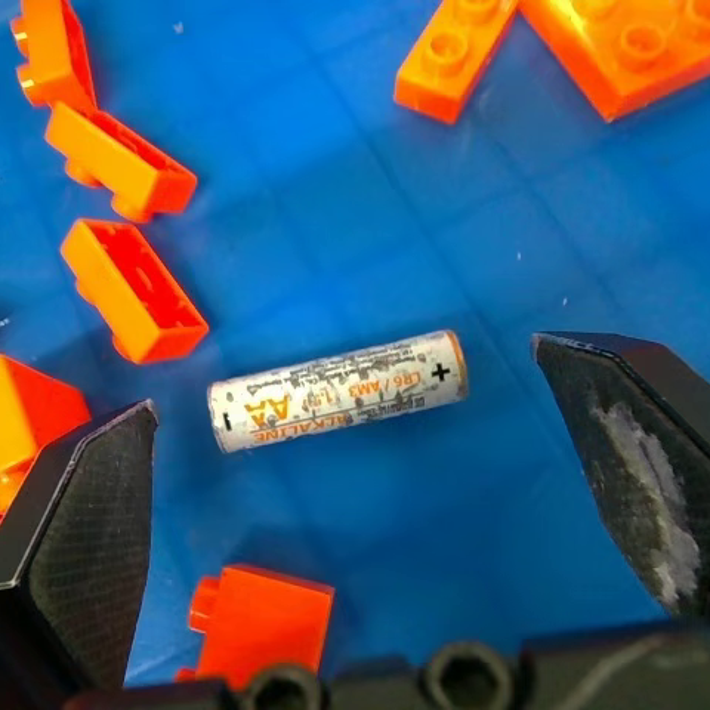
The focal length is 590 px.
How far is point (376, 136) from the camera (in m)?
0.136
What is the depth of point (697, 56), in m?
0.120
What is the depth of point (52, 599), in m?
0.063
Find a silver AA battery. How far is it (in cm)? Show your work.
Location: (337, 391)
Endpoints: (212, 421), (464, 362)
Size in the image = sqrt((464 - 212)**2 + (421 - 362)**2) = 259 px
Physical size ~ 4.7 cm
Depth = focal length * physical size / size in the image = 590 * 4.7 / 259 = 10.7 cm
